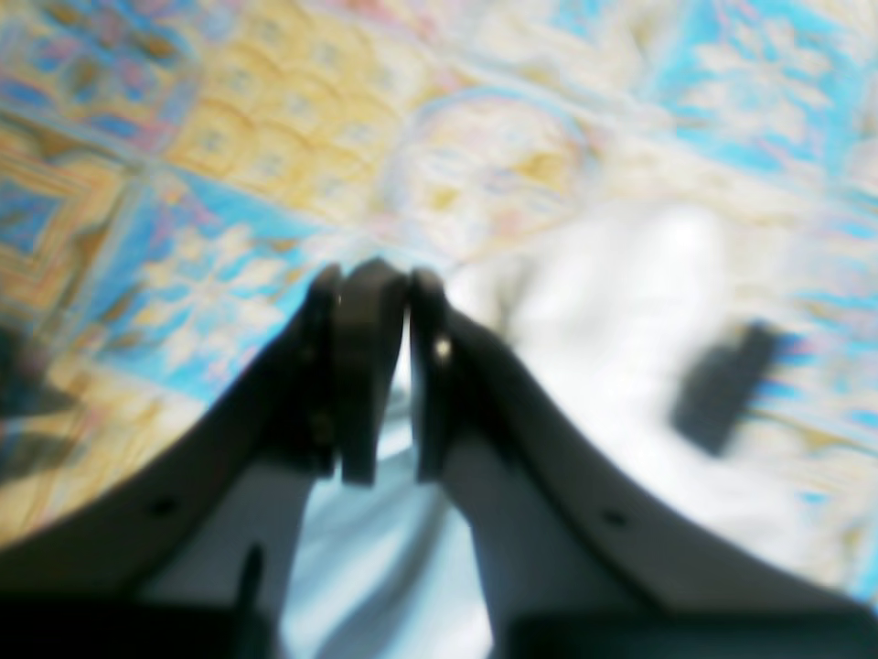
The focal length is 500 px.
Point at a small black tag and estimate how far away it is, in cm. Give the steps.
Location: (717, 389)
Endpoints: (690, 440), (756, 322)
Size in the image = √((756 - 690)² + (440 - 322)²) = 135 px
Actual size ≈ 6.0 cm
Depth = focal length · actual size / size in the image = 500 · 6.0 / 135 = 22.2 cm
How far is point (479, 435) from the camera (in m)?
0.081
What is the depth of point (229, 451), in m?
0.067
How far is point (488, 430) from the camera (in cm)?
7.7
